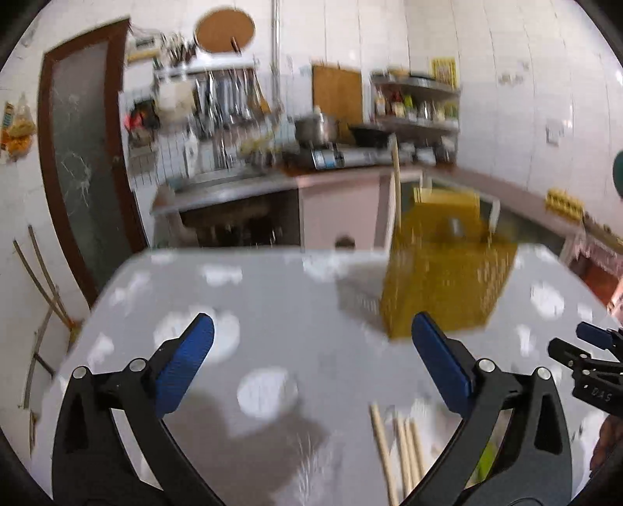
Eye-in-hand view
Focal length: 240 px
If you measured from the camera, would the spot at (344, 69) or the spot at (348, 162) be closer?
The spot at (348, 162).

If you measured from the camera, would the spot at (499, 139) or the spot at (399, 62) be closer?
The spot at (499, 139).

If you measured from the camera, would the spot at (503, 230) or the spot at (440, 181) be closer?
The spot at (503, 230).

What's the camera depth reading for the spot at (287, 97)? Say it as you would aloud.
Four feet.

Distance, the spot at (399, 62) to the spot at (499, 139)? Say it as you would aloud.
Four feet.

